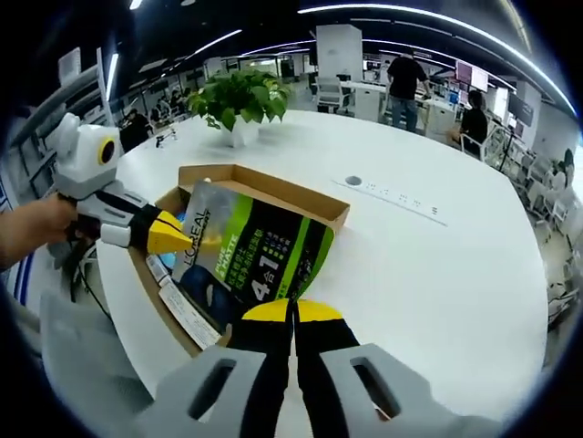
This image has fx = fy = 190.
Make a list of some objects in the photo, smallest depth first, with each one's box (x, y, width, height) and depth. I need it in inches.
- dark blue object: [179, 265, 65, 67], 5.8 in
- cardboard box: [128, 165, 222, 191], 13.2 in
- green potted plant: [189, 70, 102, 77], 20.6 in
- white office chair: [316, 77, 35, 34], 107.7 in

